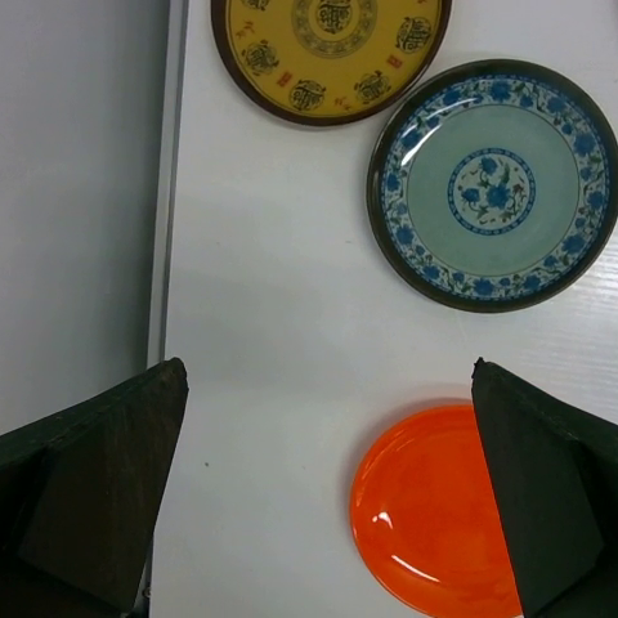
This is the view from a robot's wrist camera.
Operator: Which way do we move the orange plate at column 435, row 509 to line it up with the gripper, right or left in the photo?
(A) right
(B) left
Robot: B
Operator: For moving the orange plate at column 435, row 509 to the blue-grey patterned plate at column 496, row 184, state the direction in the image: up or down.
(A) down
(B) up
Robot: B
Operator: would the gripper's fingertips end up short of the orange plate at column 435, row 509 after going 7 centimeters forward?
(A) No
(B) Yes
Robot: A
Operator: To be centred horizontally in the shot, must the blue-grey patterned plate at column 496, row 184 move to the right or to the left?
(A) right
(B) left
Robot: B
